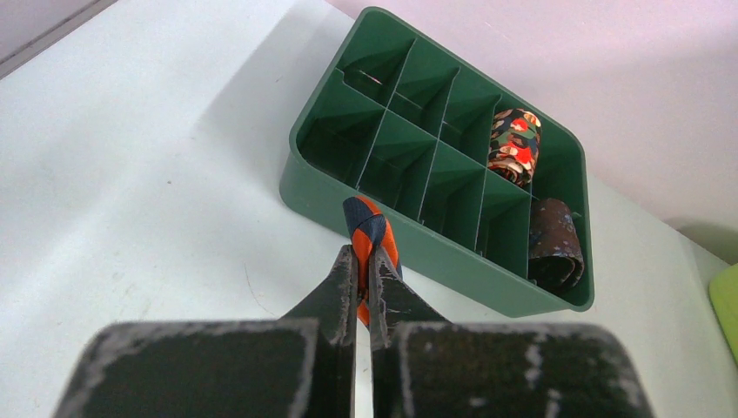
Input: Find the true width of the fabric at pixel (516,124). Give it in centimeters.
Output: 5.0
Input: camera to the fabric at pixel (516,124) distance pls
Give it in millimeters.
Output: 395
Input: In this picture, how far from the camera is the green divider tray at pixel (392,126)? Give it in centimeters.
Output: 36.4
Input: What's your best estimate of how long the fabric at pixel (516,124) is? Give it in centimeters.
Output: 7.8
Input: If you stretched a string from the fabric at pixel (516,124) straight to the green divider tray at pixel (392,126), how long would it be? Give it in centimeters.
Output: 13.7
